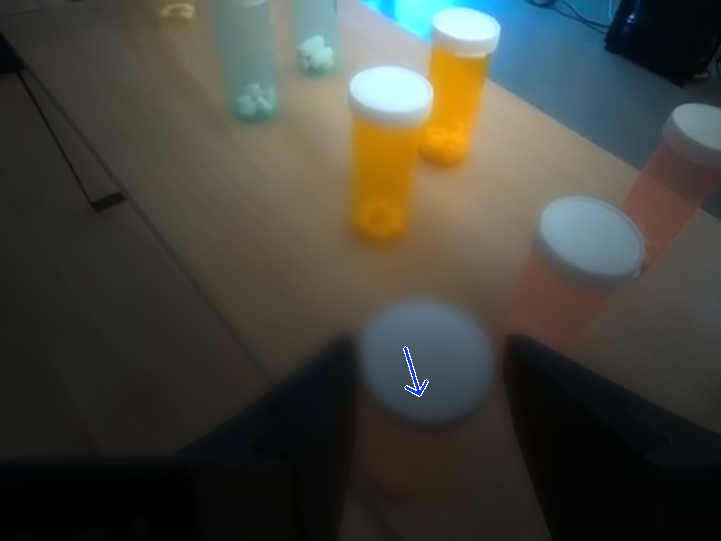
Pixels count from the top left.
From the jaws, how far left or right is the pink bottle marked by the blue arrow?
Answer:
left: 0.5 centimetres
